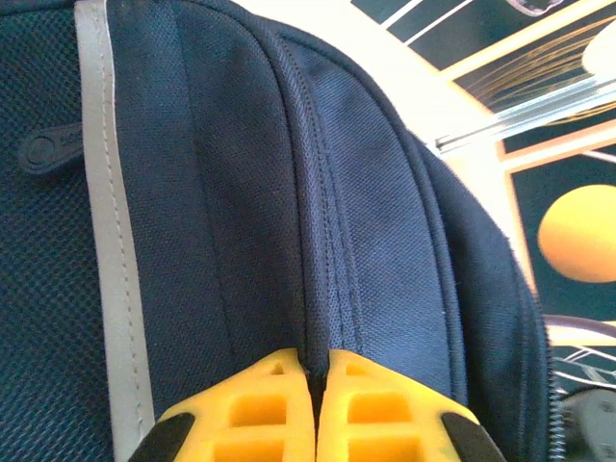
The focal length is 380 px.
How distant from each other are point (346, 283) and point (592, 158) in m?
0.801

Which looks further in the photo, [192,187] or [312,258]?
[192,187]

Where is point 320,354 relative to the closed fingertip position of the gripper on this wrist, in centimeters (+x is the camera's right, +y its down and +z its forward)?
(0.2, -0.8, -1.1)

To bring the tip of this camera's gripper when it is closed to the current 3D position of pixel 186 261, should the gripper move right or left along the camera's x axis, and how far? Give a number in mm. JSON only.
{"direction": "left", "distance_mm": 35}

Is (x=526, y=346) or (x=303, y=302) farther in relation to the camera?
(x=526, y=346)

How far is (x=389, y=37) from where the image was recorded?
1.621 ft

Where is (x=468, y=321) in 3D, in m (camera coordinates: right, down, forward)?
(0.054, 0.030, 0.126)

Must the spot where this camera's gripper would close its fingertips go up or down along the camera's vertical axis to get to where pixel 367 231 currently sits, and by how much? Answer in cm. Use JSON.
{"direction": "up", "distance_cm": 3.5}

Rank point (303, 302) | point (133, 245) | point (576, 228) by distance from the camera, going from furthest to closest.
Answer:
point (576, 228)
point (133, 245)
point (303, 302)

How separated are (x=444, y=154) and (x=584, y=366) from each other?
502mm

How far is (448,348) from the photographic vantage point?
119 millimetres

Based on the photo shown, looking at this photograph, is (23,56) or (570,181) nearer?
(23,56)

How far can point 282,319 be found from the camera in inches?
3.72

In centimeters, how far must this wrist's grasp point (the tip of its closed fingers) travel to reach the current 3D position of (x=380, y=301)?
2.8

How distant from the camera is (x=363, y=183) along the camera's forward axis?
11.9cm

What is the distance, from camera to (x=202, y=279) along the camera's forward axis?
10.5 centimetres

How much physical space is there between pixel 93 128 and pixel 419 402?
0.109 metres

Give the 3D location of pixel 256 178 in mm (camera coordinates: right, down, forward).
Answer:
(-13, -15, 102)

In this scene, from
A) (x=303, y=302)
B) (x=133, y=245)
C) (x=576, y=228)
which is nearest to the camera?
(x=303, y=302)

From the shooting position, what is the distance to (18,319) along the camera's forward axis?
96 mm

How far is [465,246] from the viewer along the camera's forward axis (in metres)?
0.131

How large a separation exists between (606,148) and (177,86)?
81.9 cm

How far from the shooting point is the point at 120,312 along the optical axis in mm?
98

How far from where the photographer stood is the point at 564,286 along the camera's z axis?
714 millimetres

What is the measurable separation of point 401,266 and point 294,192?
0.142ft

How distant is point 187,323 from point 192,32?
8.9 cm

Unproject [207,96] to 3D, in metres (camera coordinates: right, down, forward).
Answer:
(-0.030, -0.041, 0.114)
